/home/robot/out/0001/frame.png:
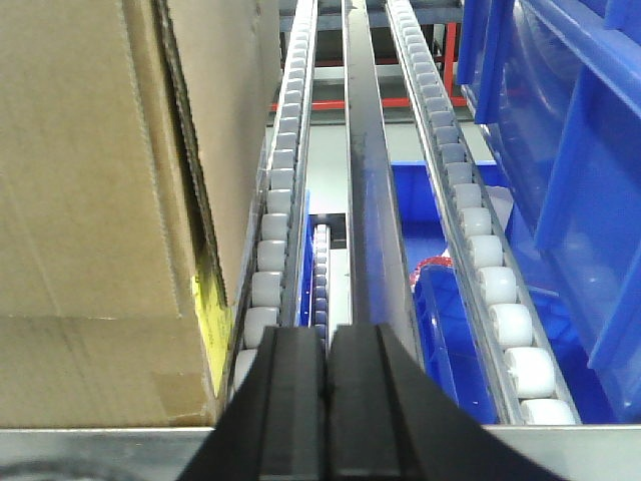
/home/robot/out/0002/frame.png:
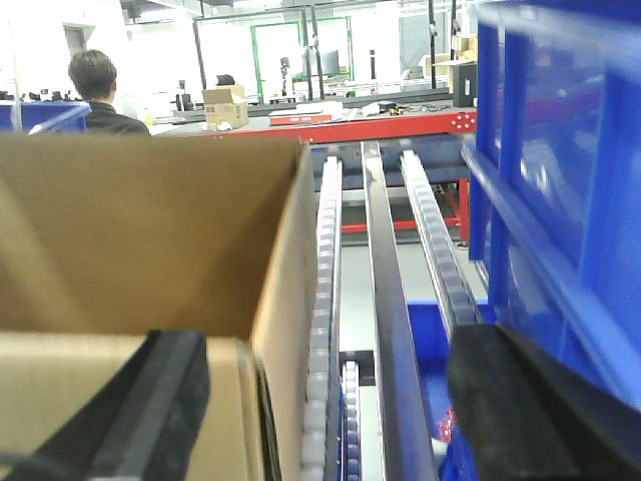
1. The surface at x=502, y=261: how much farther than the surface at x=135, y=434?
around 18.5 in
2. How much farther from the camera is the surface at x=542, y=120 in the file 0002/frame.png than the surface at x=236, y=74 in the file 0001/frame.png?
2.6 in
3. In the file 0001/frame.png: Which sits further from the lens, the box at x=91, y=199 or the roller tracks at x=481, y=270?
the roller tracks
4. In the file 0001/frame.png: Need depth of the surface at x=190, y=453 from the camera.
around 9.5 in
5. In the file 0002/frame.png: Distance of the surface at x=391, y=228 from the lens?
around 29.2 in
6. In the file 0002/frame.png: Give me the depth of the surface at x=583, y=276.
around 12.5 in
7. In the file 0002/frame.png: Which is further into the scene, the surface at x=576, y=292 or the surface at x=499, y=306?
the surface at x=499, y=306
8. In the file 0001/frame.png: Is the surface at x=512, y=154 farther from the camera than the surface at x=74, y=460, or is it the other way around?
the surface at x=512, y=154
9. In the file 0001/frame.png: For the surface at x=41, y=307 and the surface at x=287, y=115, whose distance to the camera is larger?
the surface at x=287, y=115
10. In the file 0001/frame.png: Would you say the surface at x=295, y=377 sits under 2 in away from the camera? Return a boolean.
false
